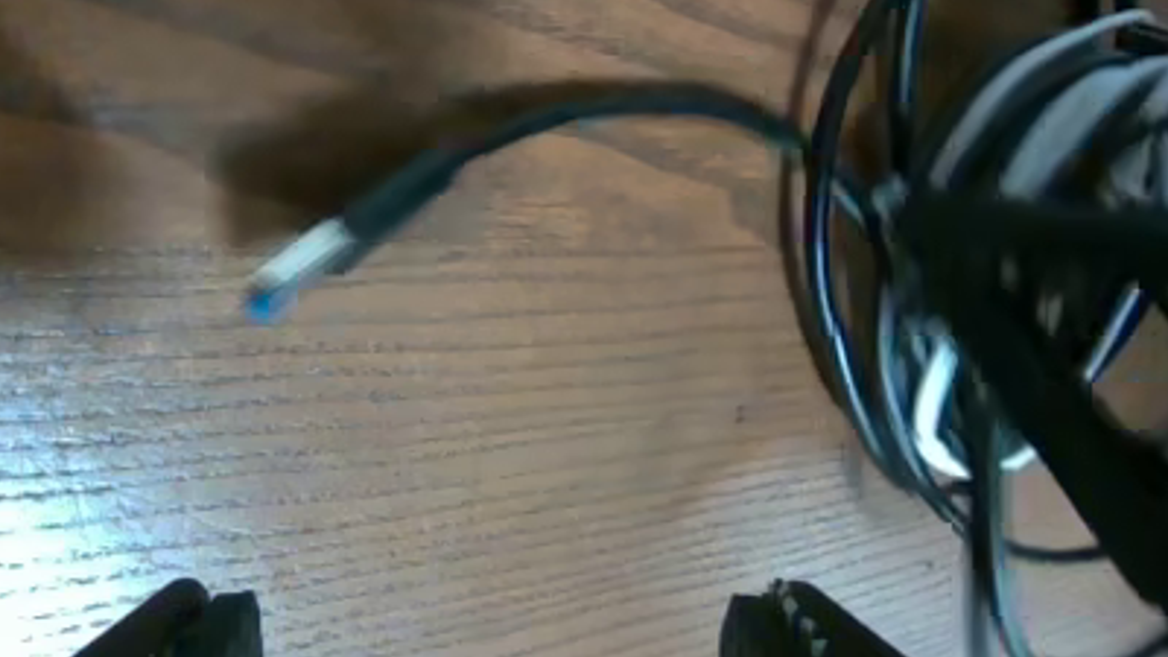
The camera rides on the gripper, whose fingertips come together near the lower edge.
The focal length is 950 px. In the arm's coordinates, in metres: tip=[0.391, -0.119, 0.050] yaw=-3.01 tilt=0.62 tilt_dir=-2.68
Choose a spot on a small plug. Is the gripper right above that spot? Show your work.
Small plug: pixel (305, 264)
Going straight down, the gripper lands at: (263, 438)
Error right in the picture ≈ 0.006 m
Error up in the picture ≈ 0.025 m
Picture right, in the arm's axes = (cos(yaw), sin(yaw)) = (cos(-3.01), sin(-3.01)) = (-0.991, -0.131)
Picture up, in the arm's axes = (-sin(yaw), cos(yaw)) = (0.131, -0.991)
Move = error right * picture right + error up * picture up = 0.006 * (-0.991, -0.131) + 0.025 * (0.131, -0.991) = (-0.003, -0.026) m
Goal = tip + move = (0.391, -0.119) + (-0.003, -0.026) = (0.388, -0.145) m
Distance to move = sqrt((-0.003)^2 + (-0.026)^2) = 0.026 m
Lined up (within 0.02 m)? 0.026 >= 0.02, so no
